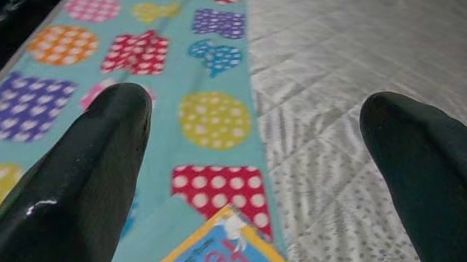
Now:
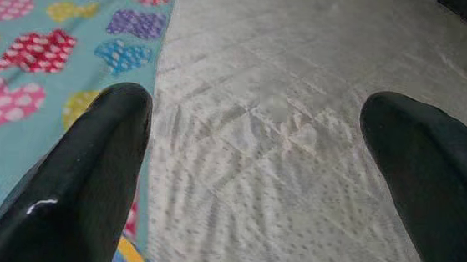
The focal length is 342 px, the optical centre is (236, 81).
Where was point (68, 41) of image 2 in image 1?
[160, 42]
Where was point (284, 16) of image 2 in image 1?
[355, 12]
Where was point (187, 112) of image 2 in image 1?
[288, 114]
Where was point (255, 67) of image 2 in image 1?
[340, 66]
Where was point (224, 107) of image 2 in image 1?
[322, 108]
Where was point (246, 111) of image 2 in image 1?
[343, 112]
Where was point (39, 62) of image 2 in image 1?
[140, 64]
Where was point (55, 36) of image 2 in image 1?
[149, 37]
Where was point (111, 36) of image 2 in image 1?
[199, 36]
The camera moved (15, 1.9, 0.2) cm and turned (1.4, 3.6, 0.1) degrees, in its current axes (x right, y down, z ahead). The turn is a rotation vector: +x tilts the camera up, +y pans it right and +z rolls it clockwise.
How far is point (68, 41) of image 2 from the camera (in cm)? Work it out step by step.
In image 1: (160, 42)
Lens distortion: small
Corrected for the turn = (160, 42) rotated by (-1.4, -3.6, -0.1) degrees = (137, 50)
Parallax in x = 137 - 68 = 69 px
Pixels from centre = 137 - 236 = -99 px
Depth = (focal length * move right - pixels from centre * move ahead) / parallax = (342 * 15 - (-99) * 0.2) / 69 = (5130 - (-19.8)) / 69 = 5149.8 / 69 = 74.6 cm
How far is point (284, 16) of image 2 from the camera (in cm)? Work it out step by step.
In image 1: (355, 12)
Lens distortion: small
Corrected for the turn = (355, 12) rotated by (-1.4, -3.6, -0.1) degrees = (331, 22)
Parallax in x = 331 - 284 = 47 px
Pixels from centre = 331 - 236 = 95 px
Depth = (focal length * move right - pixels from centre * move ahead) / parallax = (342 * 15 - 95 * 0.2) / 47 = (5130 - 19) / 47 = 5111 / 47 = 108.7 cm
